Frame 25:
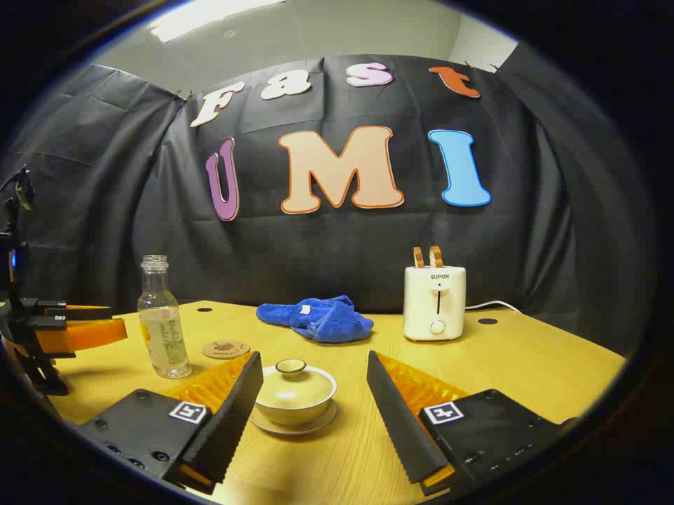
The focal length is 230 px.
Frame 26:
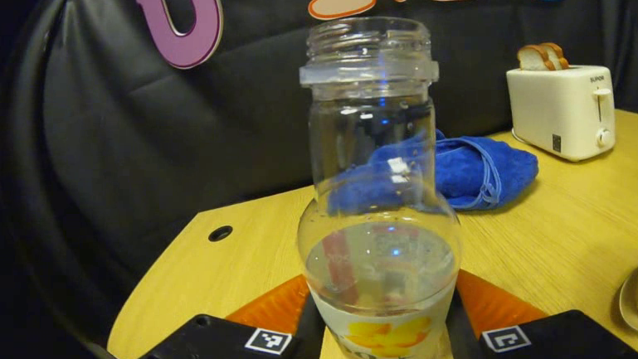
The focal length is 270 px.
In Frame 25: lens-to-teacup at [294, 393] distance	5.9 inches.
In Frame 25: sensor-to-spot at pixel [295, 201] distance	27.1 inches.
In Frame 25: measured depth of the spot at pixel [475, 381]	9.0 inches.
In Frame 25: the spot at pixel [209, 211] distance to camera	27.2 inches.
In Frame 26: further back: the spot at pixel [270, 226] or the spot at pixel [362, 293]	The spot at pixel [270, 226].
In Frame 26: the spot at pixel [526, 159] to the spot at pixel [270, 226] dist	15.2 inches.
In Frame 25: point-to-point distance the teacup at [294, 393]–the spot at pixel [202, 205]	29.8 inches.
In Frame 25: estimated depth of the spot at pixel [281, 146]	27.0 inches.
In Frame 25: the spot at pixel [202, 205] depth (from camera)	26.6 inches.
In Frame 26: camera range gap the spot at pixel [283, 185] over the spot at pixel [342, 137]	18.6 inches.
